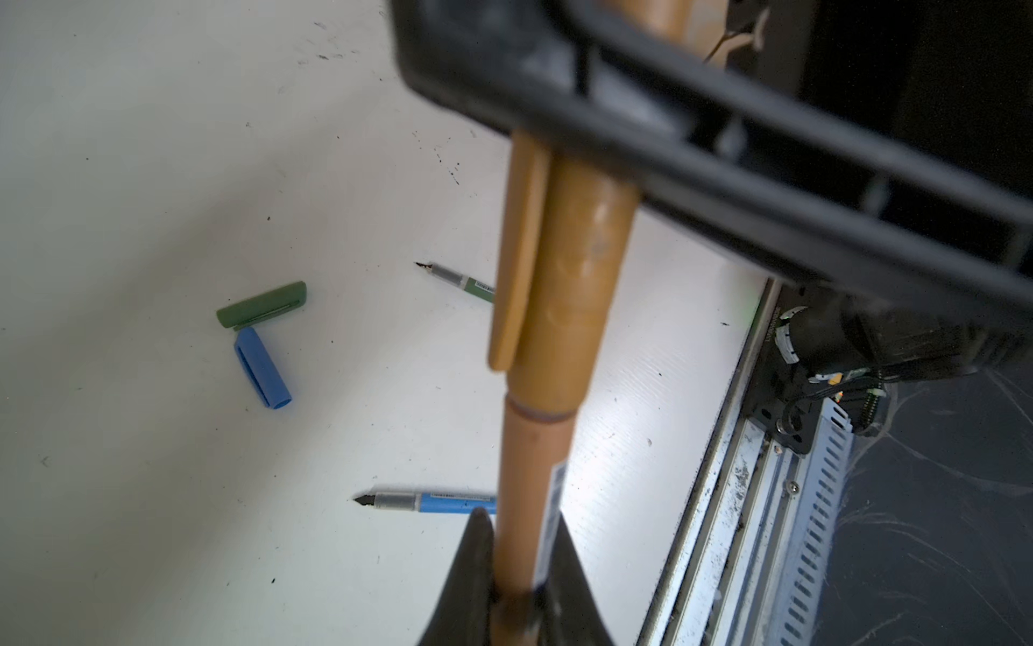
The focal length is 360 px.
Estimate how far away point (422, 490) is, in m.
0.261
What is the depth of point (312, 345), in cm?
27.1
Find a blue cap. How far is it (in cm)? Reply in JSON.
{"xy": [256, 362], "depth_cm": 25.1}
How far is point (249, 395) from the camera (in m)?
0.253
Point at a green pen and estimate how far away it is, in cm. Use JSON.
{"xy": [471, 286], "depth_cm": 30.4}
